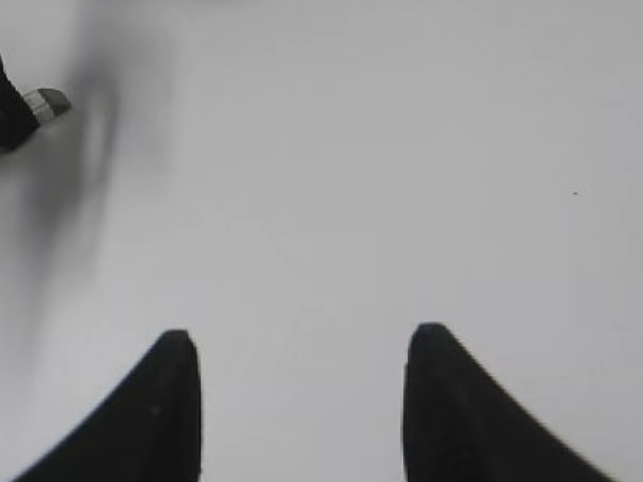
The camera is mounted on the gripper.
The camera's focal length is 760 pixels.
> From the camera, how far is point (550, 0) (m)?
0.46 m.
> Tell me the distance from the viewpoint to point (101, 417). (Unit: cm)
9 cm.
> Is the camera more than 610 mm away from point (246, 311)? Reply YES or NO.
NO.
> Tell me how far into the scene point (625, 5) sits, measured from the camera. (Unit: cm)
46 cm.
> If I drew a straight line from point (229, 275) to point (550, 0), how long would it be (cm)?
26 cm.
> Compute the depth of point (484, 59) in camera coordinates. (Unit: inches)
17 in.
